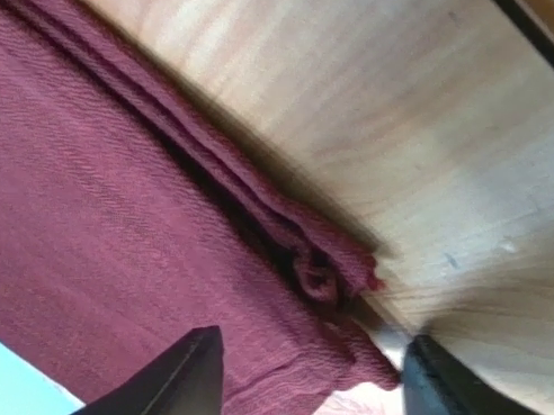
1. How far back from the lens is the spot at pixel 136,366? Report lengths in cm. Return JSON.
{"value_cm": 24.2}
2. Camera-wise, the spot at pixel 105,38 or the spot at pixel 175,250, which is closer? Return JSON.
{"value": "spot at pixel 105,38"}
3. By how much does the camera's distance to the spot at pixel 163,149 exceed its distance to the spot at pixel 265,38? Report lengths in cm. Return JSON.
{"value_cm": 3.2}
4. The spot at pixel 100,36 — depth? Report lengths in cm. Return JSON.
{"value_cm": 13.0}
5. What depth does the camera see the spot at pixel 479,249 at? Report lengths in cm. Return JSON.
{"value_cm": 11.1}
